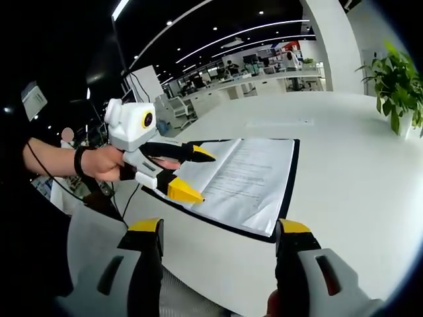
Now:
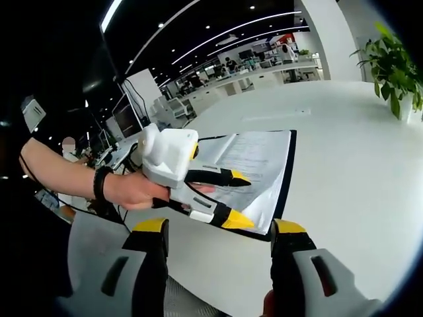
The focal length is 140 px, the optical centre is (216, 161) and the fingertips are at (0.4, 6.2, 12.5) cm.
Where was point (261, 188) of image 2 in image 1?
[265, 193]
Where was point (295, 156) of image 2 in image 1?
[297, 164]
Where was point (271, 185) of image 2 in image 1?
[275, 190]
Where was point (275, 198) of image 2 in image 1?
[278, 203]
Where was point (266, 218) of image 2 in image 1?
[269, 221]
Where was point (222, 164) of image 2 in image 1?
[228, 167]
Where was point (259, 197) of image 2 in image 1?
[263, 201]
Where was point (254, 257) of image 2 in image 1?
[258, 256]
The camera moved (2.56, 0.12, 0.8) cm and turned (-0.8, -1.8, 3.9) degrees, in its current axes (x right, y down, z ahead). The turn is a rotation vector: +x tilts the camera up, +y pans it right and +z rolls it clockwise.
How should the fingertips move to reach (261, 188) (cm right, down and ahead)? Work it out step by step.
In image 1: (265, 193)
Lens distortion: too large to triangulate
Estimated depth ≈ 25.0 cm
Right of the camera ≈ 8.3 cm
Down from the camera ≈ 5.1 cm
From the fingertips = (right, down, depth) - fingertips = (8.3, 5.1, 25.0) - (0.4, 6.2, 12.5) = (7.9, -1.1, 12.5) cm
Is that point where the fingertips would close? no
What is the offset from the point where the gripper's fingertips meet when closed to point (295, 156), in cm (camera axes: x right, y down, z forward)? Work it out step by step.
In image 1: (297, 164)
Lens distortion: too large to triangulate
Estimated depth ≈ 28.9 cm
Right of the camera ≈ 18.1 cm
Down from the camera ≈ -1.3 cm
From the fingertips = (right, down, depth) - fingertips = (18.1, -1.3, 28.9) - (0.4, 6.2, 12.5) = (17.7, -7.5, 16.4) cm
Is that point where the fingertips would close? no
